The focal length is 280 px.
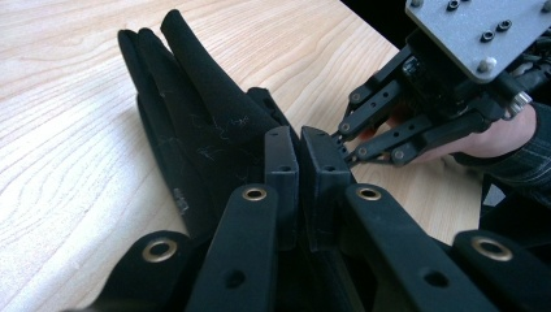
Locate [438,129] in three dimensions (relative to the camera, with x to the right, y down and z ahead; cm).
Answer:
(9.7, -1.6, 16.7)

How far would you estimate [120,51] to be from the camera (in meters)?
0.210

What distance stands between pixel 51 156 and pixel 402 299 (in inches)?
7.27

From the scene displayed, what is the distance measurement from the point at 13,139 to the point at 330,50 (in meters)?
0.295

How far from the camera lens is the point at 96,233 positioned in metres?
0.147

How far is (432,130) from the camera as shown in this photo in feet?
0.552

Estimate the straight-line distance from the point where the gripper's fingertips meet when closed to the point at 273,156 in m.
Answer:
0.022

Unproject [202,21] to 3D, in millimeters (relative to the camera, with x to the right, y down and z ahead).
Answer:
(-69, -126, 263)

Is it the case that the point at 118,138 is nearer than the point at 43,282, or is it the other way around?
the point at 43,282

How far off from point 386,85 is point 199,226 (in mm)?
151

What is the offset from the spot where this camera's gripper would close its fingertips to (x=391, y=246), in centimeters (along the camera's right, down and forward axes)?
(1.3, 1.6, -5.5)

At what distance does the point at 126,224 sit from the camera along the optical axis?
15.5 centimetres

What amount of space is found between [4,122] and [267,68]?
19.2 cm

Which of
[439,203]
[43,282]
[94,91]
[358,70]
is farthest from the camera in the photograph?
[358,70]

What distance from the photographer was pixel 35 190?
14.6cm

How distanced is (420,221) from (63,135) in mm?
275

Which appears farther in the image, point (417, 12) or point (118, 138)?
point (118, 138)

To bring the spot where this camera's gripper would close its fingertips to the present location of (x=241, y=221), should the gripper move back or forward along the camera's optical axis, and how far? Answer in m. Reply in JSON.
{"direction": "back", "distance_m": 0.046}

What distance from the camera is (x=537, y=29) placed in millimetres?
121

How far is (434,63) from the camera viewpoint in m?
0.163

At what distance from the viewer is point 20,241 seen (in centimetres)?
13.3

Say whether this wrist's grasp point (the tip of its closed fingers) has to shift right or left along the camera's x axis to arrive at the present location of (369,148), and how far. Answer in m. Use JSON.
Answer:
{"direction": "right", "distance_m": 0.051}

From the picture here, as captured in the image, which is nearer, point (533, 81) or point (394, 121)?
point (533, 81)

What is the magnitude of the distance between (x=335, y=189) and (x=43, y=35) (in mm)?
226

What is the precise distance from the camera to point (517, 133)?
0.713ft

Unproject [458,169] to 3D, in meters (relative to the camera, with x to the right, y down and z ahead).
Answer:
(0.203, 0.015, 0.312)

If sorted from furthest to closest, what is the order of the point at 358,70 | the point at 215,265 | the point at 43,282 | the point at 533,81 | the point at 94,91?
the point at 358,70 > the point at 94,91 > the point at 533,81 > the point at 43,282 > the point at 215,265
